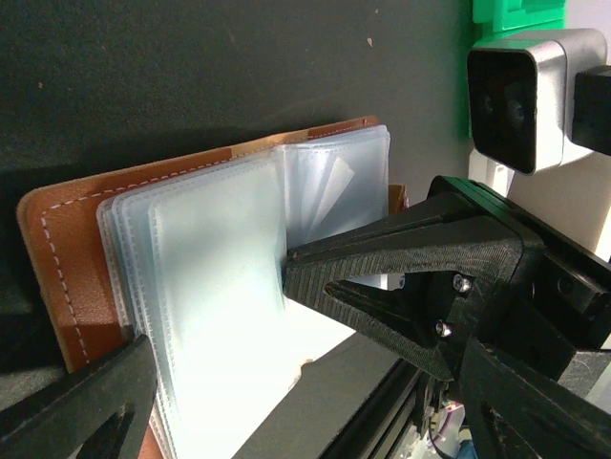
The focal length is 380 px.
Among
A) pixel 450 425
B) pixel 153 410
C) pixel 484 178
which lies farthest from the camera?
pixel 450 425

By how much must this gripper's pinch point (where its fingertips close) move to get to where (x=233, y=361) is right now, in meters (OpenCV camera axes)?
(-0.024, 0.008, 0.025)

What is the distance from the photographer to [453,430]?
64.1cm

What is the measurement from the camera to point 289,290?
0.138 metres

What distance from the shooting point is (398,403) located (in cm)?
32.7

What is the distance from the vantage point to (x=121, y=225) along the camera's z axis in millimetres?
82

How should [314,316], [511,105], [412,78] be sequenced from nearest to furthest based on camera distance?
1. [511,105]
2. [314,316]
3. [412,78]

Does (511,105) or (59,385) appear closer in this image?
(59,385)

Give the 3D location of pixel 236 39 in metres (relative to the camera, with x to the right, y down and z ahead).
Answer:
(-0.022, -0.061, 0.117)

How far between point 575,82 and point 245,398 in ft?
0.477

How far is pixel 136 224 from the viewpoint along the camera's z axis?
0.084 meters

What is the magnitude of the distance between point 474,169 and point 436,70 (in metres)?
0.187

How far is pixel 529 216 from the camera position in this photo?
0.145m

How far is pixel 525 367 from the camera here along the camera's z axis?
0.244 ft

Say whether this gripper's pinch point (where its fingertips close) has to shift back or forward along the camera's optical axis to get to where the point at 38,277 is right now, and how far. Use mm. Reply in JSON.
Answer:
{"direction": "back", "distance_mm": 20}

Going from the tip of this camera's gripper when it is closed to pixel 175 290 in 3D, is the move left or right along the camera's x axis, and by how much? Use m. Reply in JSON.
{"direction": "left", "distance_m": 0.034}

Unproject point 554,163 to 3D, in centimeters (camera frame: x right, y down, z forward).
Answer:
(8.2, -2.3, 12.3)

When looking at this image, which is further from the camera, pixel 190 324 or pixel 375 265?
pixel 375 265

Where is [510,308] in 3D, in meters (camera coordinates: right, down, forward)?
(0.072, 0.027, 0.132)

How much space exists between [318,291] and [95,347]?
0.242 ft

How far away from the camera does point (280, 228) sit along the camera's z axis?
135 mm

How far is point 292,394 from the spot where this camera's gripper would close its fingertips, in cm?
8.9

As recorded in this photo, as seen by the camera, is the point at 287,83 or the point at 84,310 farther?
the point at 287,83

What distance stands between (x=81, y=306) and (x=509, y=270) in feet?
0.408

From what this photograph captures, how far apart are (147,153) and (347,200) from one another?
0.087 m

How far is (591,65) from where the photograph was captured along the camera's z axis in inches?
4.35
